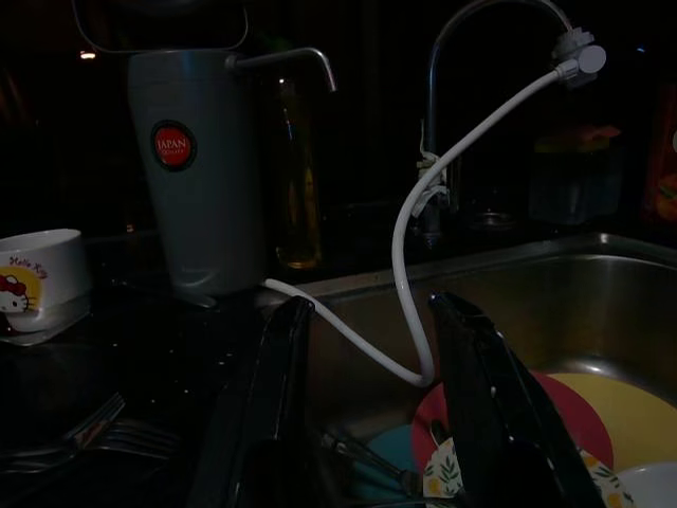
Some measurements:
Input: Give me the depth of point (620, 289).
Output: about 0.582 m
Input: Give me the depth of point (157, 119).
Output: about 0.398 m
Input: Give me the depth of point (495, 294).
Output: about 0.574 m
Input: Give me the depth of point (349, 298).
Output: about 0.511 m
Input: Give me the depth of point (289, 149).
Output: about 0.488 m
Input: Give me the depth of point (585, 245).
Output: about 0.619 m
